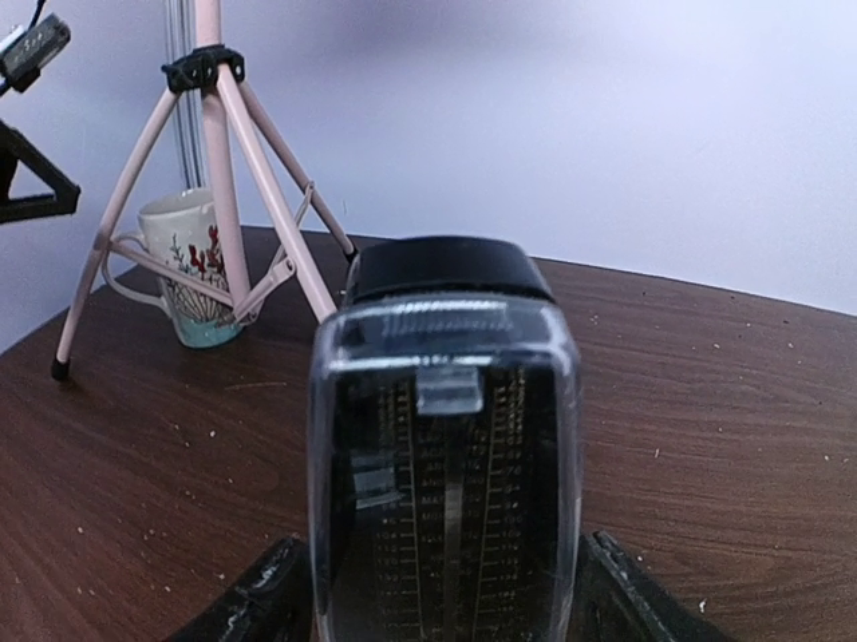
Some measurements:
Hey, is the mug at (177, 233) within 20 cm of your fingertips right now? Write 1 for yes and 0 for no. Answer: 0
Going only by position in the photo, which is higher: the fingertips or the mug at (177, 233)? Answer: the mug at (177, 233)
